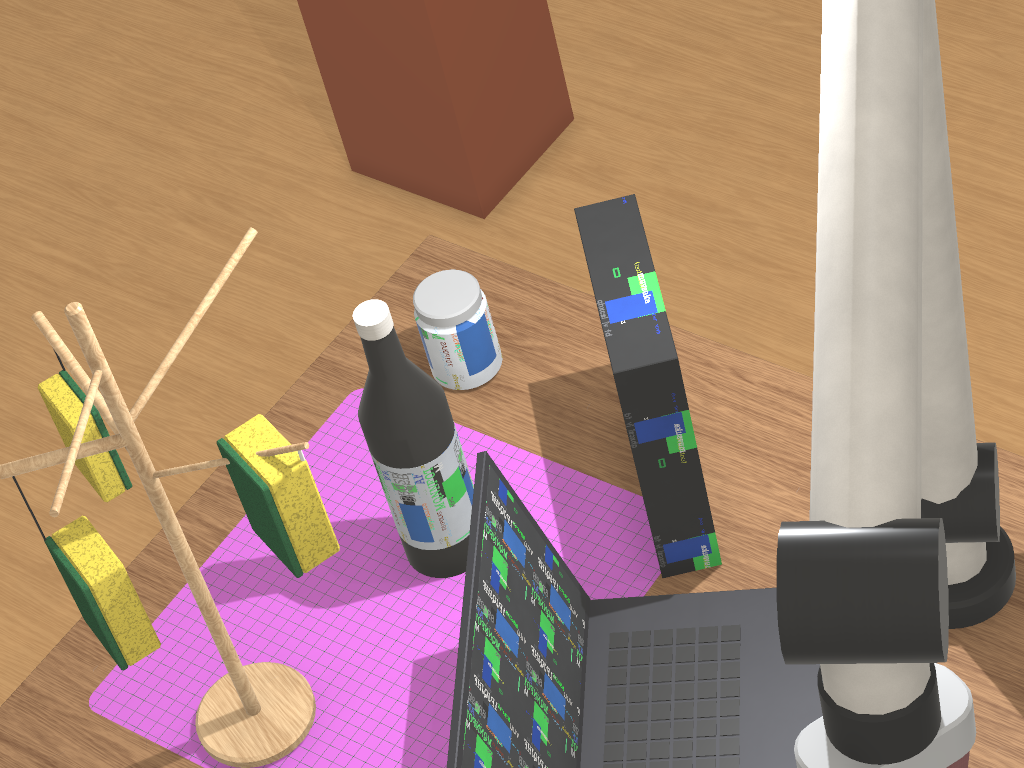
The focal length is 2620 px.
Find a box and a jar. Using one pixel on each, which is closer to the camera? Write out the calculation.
Box: at (649, 385), depth ≈ 209.3 cm
Jar: at (456, 330), depth ≈ 240.2 cm
Compare the depths: 209.3 < 240.2
Answer: box
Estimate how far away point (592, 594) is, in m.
2.272
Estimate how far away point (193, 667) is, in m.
2.302
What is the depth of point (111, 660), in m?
2.326
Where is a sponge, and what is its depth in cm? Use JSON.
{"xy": [66, 417], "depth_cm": 204.7}
